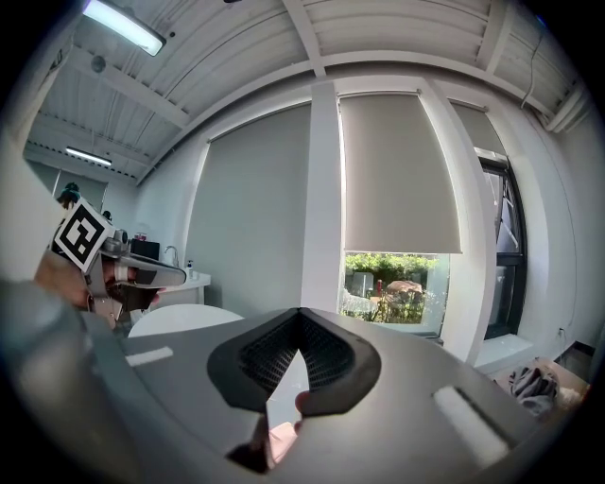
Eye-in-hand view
Q1. What's the range from the camera to pixel (x=301, y=139)?
A) 1.09m
B) 0.64m
A1. A

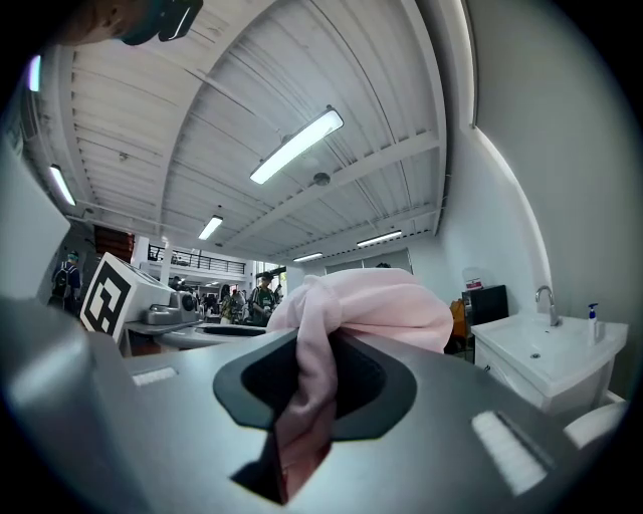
Q2. What's the range from the camera to pixel (x=220, y=172)?
A) 1.80m
B) 3.35m
C) 11.59m
D) 6.24m
A2. A

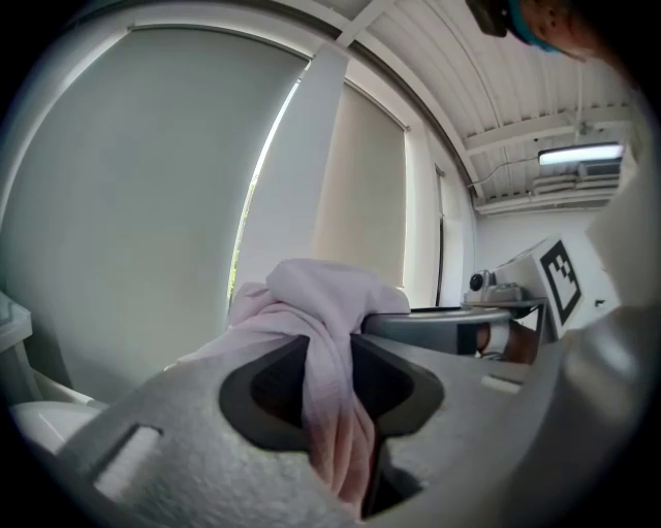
Q3. What's the range from the camera to pixel (x=408, y=294)?
A) 0.99m
B) 1.76m
A3. A

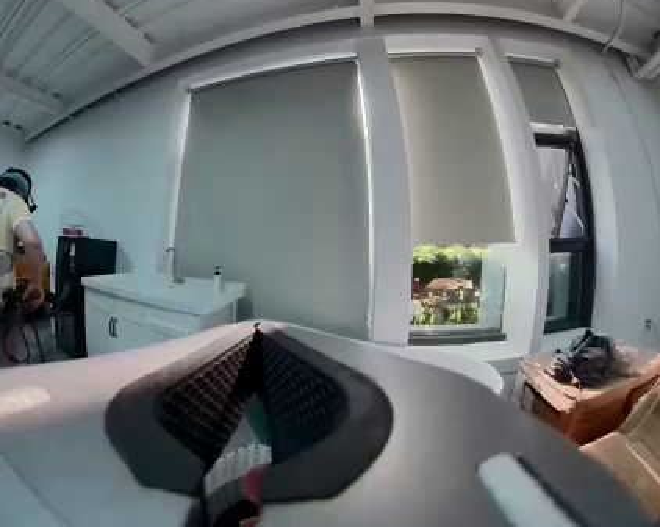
Q4. What's the range from the camera to pixel (x=415, y=52)?
A) 0.66m
B) 1.43m
C) 2.12m
D) 0.97m
A4. B

